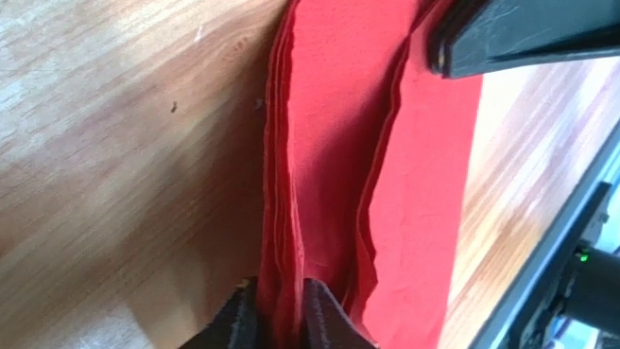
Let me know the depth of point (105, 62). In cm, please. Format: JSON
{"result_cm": 11.0}
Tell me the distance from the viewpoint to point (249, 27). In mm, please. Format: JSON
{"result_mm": 138}
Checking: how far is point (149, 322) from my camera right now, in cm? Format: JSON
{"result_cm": 13.9}
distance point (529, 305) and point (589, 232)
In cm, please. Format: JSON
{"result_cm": 12.1}
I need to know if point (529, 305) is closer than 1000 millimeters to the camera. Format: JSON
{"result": true}
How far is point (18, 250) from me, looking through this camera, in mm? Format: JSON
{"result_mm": 106}
